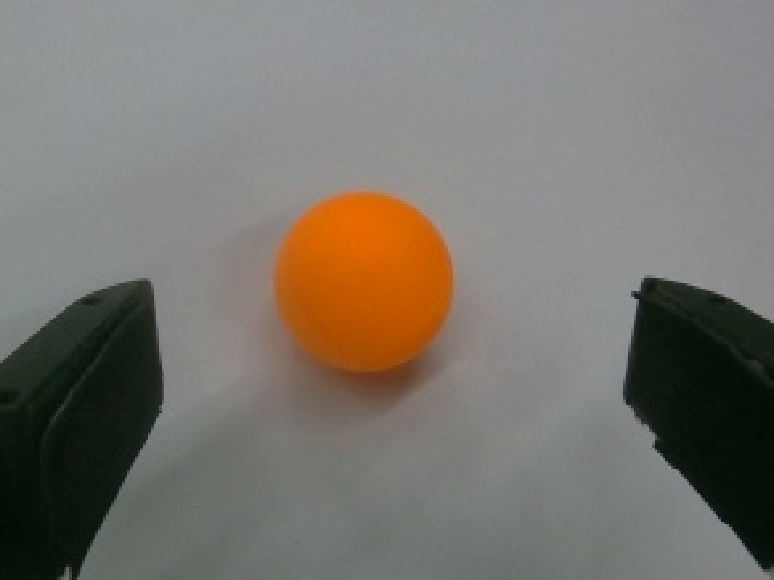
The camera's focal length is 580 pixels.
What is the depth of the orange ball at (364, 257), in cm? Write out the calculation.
Real span ≈ 3.8 cm
Opposite edges: (364, 194), (364, 372)
Span in pixels = 372 − 194 = 178 px
Depth = focal length × real span / span in pixels = 580 × 3.8 / 178 = 12.4 cm
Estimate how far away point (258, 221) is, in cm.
15.9
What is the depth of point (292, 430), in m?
0.128
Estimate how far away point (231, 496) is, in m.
0.119
